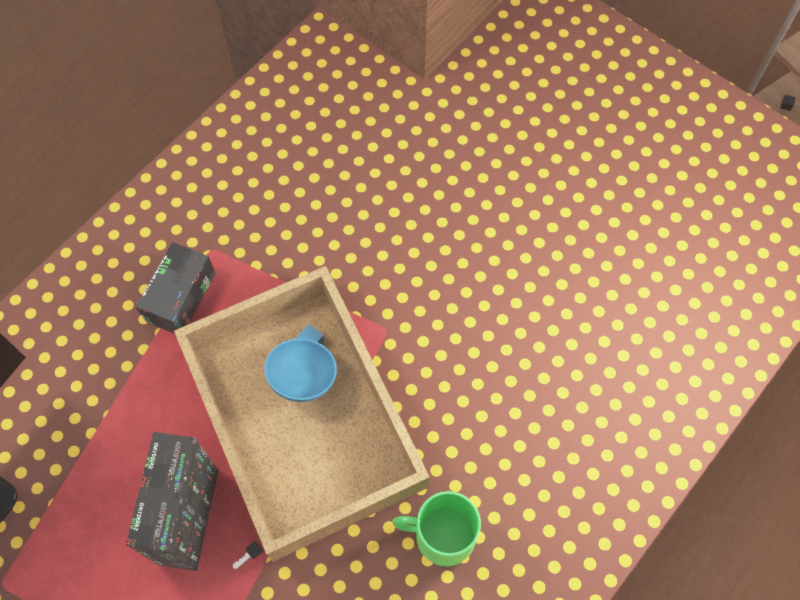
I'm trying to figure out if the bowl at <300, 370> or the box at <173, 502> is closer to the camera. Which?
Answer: The box
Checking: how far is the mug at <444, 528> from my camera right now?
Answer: 1.51 m
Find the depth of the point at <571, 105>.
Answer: 1.80 m
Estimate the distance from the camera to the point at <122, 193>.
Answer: 1.74 m
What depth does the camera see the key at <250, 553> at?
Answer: 1.49 m
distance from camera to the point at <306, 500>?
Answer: 1.52 m
